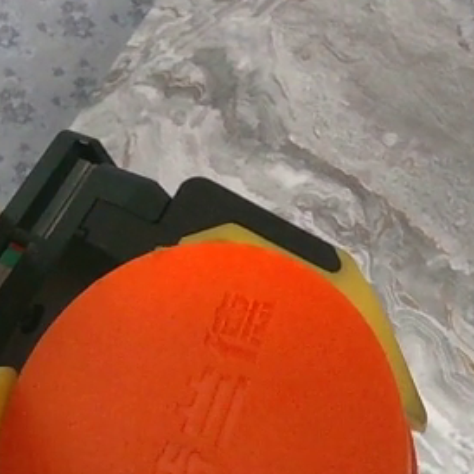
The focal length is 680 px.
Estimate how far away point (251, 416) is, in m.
0.07
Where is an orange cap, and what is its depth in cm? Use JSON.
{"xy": [206, 407], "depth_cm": 7.6}
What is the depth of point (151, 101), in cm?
64.5
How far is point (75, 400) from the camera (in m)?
0.08
